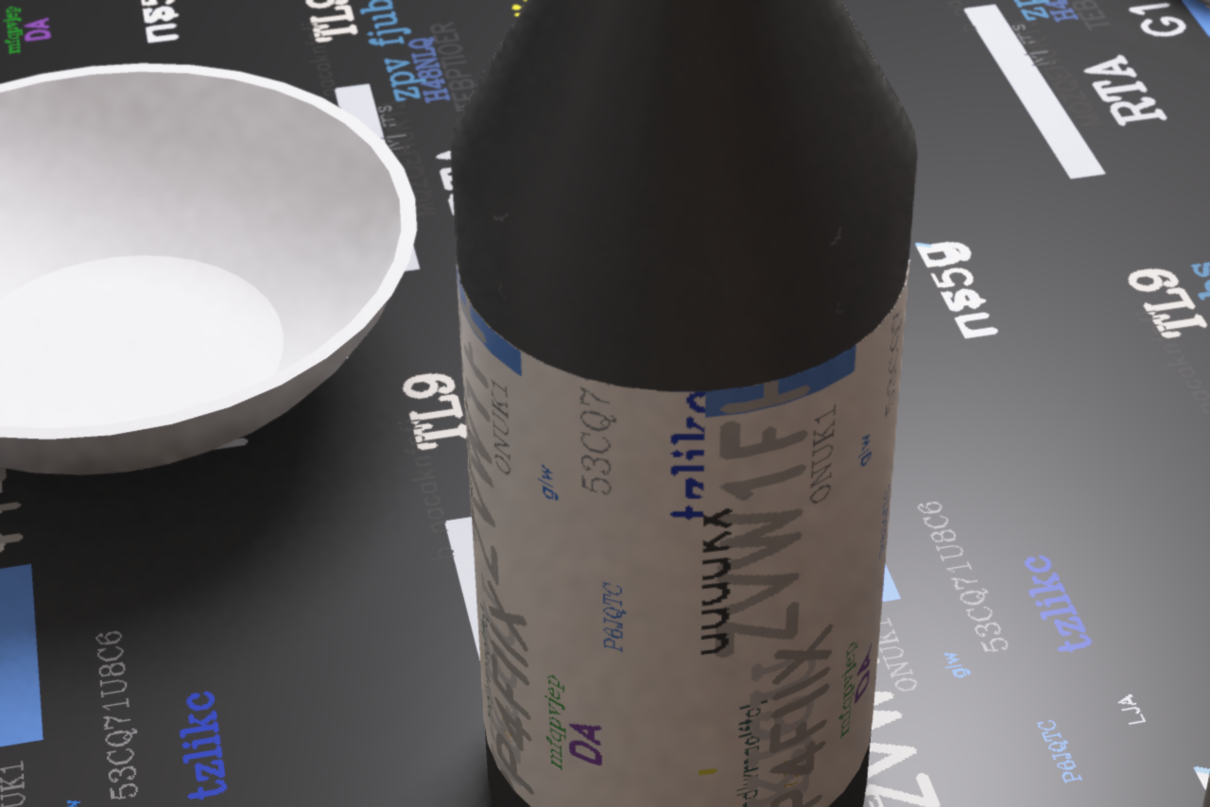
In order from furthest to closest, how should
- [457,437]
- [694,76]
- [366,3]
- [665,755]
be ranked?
[366,3] > [457,437] > [665,755] > [694,76]

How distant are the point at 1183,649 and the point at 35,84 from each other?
266 millimetres

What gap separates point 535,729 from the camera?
1.309ft

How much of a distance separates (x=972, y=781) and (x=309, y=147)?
201mm

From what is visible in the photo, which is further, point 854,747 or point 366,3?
point 366,3

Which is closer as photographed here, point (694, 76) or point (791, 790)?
point (694, 76)

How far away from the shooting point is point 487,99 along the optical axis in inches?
13.67

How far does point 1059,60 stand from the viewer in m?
0.611

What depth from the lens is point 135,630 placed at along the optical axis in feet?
1.529

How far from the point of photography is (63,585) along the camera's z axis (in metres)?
0.475

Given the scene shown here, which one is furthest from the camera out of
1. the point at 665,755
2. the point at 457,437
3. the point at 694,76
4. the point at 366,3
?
the point at 366,3

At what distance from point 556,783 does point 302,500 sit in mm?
111

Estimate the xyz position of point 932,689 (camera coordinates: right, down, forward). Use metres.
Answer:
(0.058, 0.051, 0.452)

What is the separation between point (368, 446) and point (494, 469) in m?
0.136

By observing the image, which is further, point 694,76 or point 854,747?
point 854,747

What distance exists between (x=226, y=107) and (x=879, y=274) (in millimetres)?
238

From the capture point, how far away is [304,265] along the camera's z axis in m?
0.534

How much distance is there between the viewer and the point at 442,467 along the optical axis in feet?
1.640

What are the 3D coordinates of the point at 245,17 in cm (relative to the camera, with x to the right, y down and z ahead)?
(-8.9, -9.5, 63.1)

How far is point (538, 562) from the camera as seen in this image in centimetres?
37.4

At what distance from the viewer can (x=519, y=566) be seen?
37.9cm

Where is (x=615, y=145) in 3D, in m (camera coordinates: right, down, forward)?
(0.001, -0.033, 0.330)

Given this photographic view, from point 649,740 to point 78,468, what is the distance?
5.46 inches
